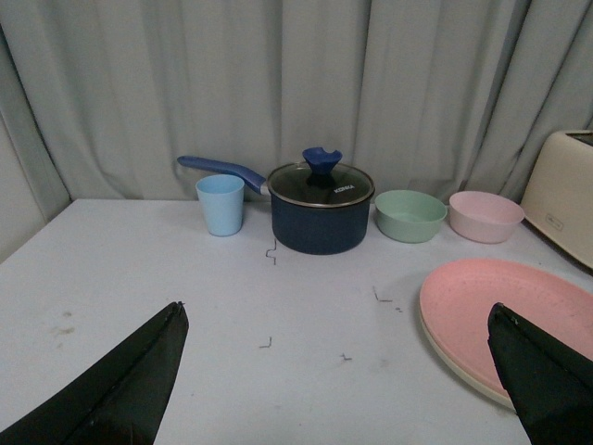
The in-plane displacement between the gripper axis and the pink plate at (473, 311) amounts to 21 centimeters right and 25 centimeters down.
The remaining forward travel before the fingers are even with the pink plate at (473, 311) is 27 centimeters.
